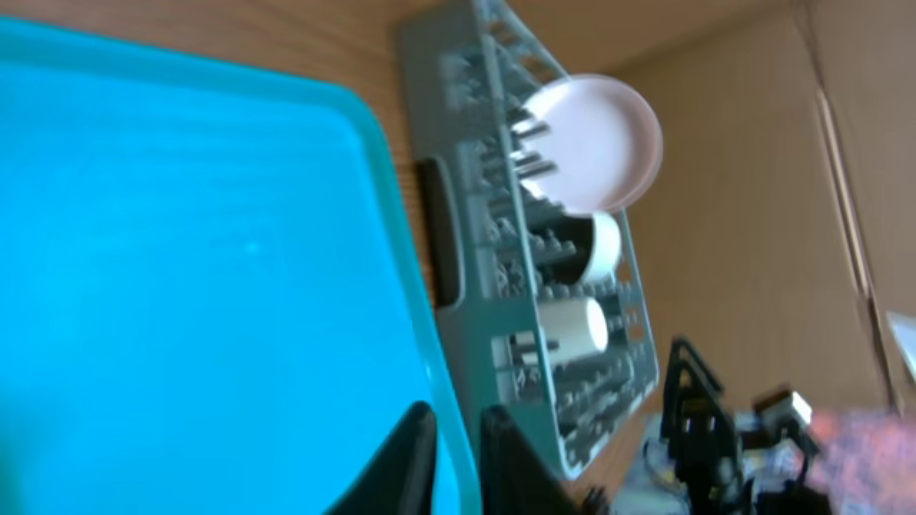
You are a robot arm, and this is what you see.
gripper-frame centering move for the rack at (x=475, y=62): 1.6 centimeters to the right, then 4.6 centimeters up
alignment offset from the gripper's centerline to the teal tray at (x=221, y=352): 13.6 centimeters to the left, then 9.3 centimeters down
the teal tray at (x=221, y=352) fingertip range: 21.8 centimeters
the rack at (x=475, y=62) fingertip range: 42.1 centimeters
